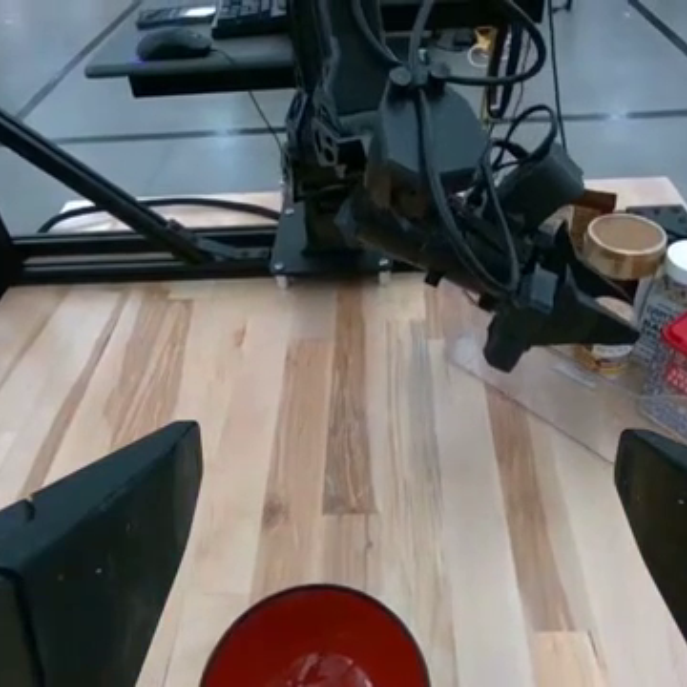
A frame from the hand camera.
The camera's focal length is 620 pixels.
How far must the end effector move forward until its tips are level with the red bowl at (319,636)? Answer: 16.6 cm
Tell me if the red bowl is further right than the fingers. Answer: No
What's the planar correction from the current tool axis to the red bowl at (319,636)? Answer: 3.1 cm left / 21.2 cm down
